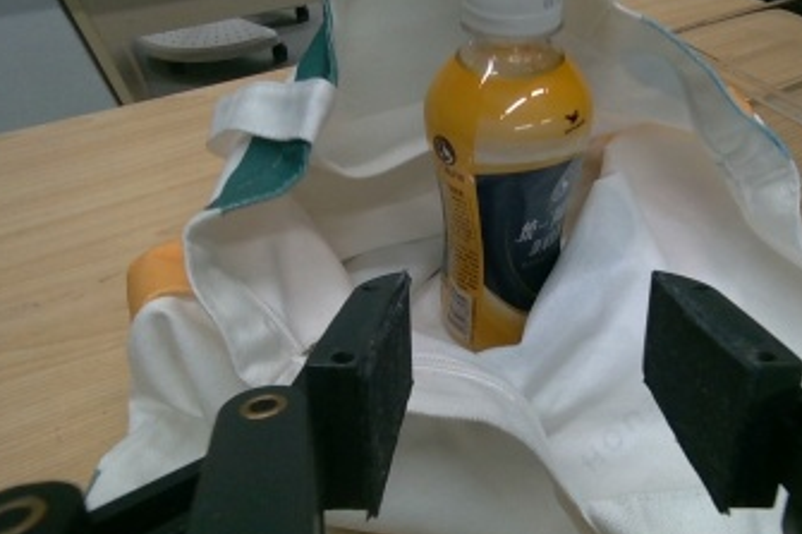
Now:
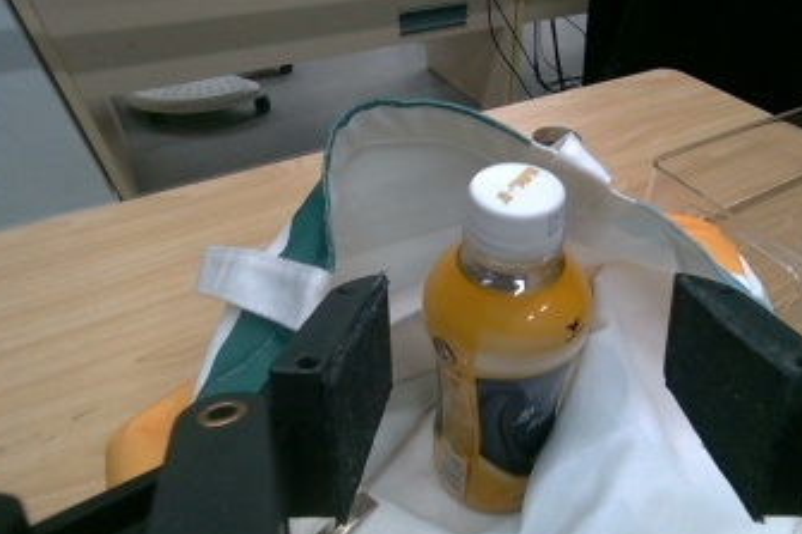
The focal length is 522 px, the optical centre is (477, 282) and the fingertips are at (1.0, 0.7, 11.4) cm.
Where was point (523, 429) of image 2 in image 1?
[525, 252]
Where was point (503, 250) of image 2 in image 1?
[500, 23]
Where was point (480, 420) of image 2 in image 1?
[482, 235]
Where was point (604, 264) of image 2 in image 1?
[614, 133]
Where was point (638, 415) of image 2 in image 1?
[643, 251]
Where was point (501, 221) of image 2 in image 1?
out of view
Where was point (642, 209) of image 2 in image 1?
[647, 26]
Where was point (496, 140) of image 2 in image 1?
out of view
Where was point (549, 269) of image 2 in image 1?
[548, 56]
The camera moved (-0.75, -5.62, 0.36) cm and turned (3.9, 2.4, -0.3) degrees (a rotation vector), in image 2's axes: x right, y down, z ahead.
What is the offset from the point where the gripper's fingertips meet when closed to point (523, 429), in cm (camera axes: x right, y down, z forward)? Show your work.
In image 1: (525, 252)
Lens distortion: small
Without the rotation = (525, 252) rotated by (-3.9, -2.4, 0.3) degrees = (503, 288)
Parallax in y = 288 - 429 = -141 px
Pixels from centre = 288 - 282 = 6 px
Depth = (focal length * move down - pixels from centre * move ahead) / parallax = (522 * (-5.62) - 6 * 0.36) / (-141) = (-2933.64 - 2.16) / (-141) = -2935.8 / (-141) = 20.8 cm
Right of the camera = (x - centre x) * depth / focal length = (523 - 477) * 20.8 / 522 = 1.8 cm
Down from the camera = (y - centre y) * depth / focal length = (429 - 282) * 20.8 / 522 = 5.9 cm
Offset = (right, down, depth) - fingertips = (1.8, 5.9, 20.8) - (1.0, 0.7, 11.4) = (0.8, 5.2, 9.4) cm
Between the fingers? no
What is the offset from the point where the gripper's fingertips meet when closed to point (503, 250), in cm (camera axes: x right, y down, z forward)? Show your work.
In image 1: (500, 23)
Lens distortion: small
Without the rotation = (500, 23) rotated by (-3.9, -2.4, 0.3) degrees = (479, 66)
Parallax in y = 66 - 250 = -184 px
Pixels from centre = 66 - 282 = -216 px
Depth = (focal length * move down - pixels from centre * move ahead) / parallax = (522 * (-5.62) - (-216) * 0.36) / (-184) = (-2933.64 - (-77.76)) / (-184) = -2855.88 / (-184) = 15.5 cm
Right of the camera = (x - centre x) * depth / focal length = (503 - 477) * 15.5 / 522 = 0.8 cm
Down from the camera = (y - centre y) * depth / focal length = (250 - 282) * 15.5 / 522 = -1.0 cm
Offset = (right, down, depth) - fingertips = (0.8, -1.0, 15.5) - (1.0, 0.7, 11.4) = (-0.2, -1.7, 4.1) cm
Between the fingers? no
